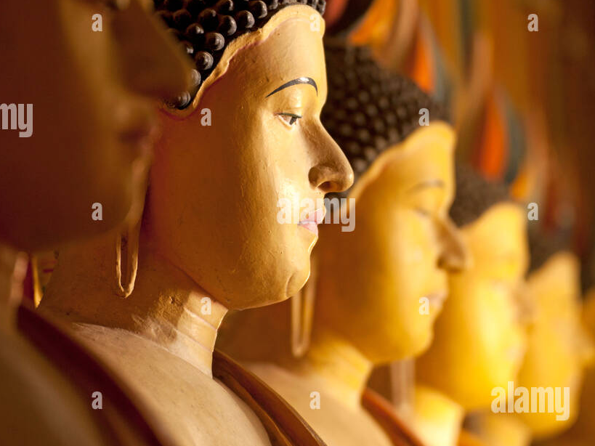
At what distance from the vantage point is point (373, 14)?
2.29 meters

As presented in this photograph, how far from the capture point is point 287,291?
5.14 feet

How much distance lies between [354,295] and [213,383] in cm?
57

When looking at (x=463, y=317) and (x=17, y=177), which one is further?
(x=463, y=317)

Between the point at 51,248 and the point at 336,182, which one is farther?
the point at 336,182

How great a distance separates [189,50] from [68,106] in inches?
16.6

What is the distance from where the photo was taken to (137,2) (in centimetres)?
122

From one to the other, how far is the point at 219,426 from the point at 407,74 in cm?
122

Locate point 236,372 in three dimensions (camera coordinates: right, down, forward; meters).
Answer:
(-0.08, 0.19, 1.66)

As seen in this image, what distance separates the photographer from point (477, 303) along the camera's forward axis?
2518 millimetres

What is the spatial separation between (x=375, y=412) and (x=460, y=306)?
0.38 m

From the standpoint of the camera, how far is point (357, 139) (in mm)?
2070

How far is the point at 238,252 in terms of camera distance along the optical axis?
59.7 inches

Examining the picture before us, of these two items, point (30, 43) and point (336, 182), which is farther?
point (336, 182)

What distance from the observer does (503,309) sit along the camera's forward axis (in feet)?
8.49

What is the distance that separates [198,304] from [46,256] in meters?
0.23

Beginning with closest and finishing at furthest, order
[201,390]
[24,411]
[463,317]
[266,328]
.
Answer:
1. [24,411]
2. [201,390]
3. [266,328]
4. [463,317]

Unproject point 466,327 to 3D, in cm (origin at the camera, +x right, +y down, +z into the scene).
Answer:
(33, 20, 249)

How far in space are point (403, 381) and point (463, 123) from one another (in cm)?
77

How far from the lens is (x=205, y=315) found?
5.19 feet

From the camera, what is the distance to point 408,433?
7.07 feet

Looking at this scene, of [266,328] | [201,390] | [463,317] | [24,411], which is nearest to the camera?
[24,411]

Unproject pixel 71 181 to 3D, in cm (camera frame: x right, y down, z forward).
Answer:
(-20, -4, 114)
